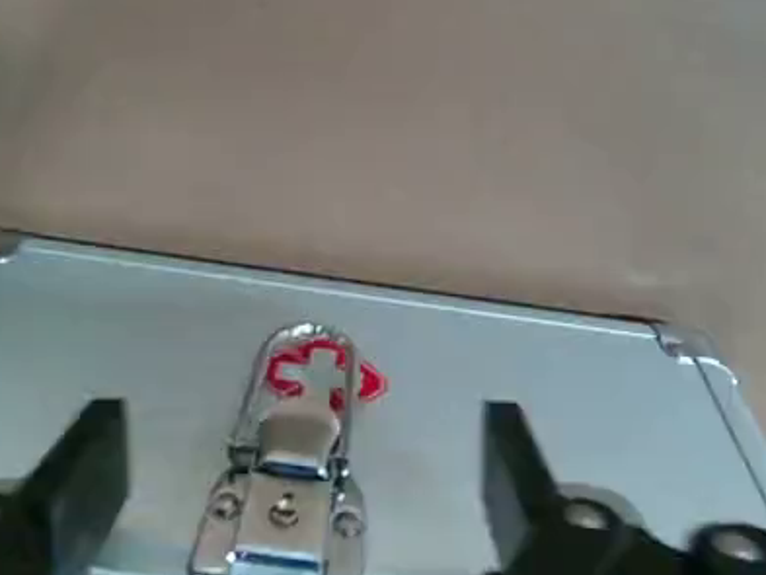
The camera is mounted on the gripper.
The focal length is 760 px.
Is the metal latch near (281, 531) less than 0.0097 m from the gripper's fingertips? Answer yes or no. no
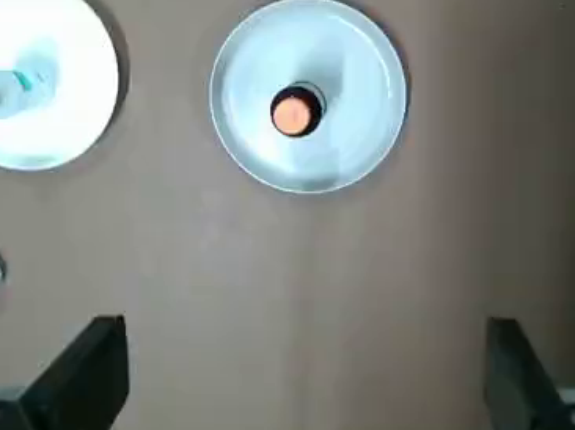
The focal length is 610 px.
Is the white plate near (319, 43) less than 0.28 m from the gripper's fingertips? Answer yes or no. no
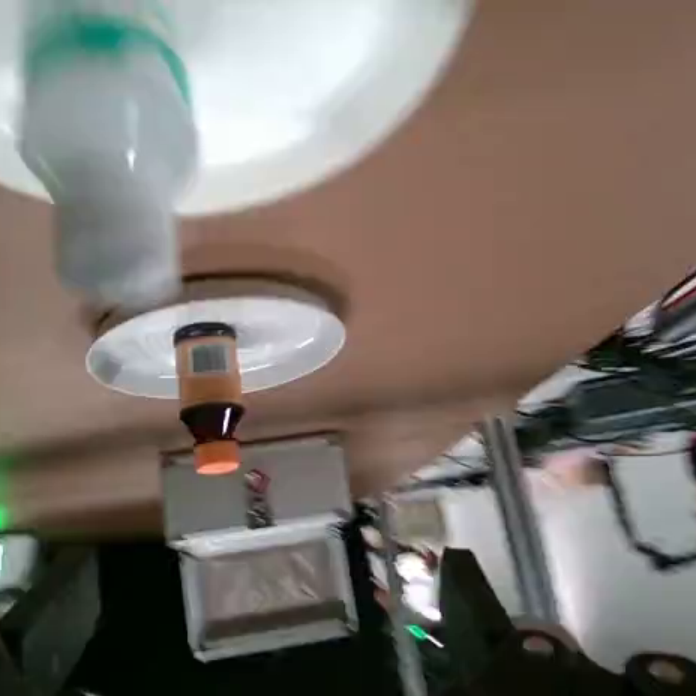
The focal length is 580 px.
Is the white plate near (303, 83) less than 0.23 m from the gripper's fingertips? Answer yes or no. yes
